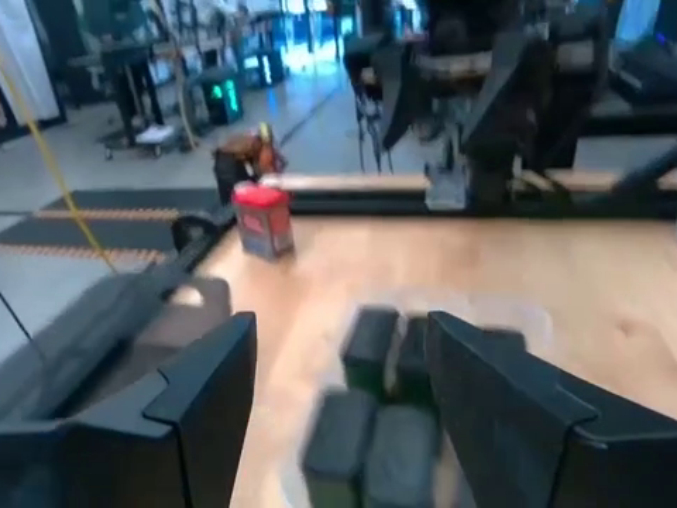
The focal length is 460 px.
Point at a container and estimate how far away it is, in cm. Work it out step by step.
Location: (261, 202)
Endpoints: (259, 186), (266, 258)
Apparent size = sqrt((266 - 259)**2 + (258 - 186)**2) = 72 px
Actual size ~ 9.2 cm
Distance from the camera = focal length * actual size / apparent size = 460 * 9.2 / 72 = 58.8 cm
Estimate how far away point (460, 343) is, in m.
0.09
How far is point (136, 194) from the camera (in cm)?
350.7
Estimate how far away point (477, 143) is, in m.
0.29
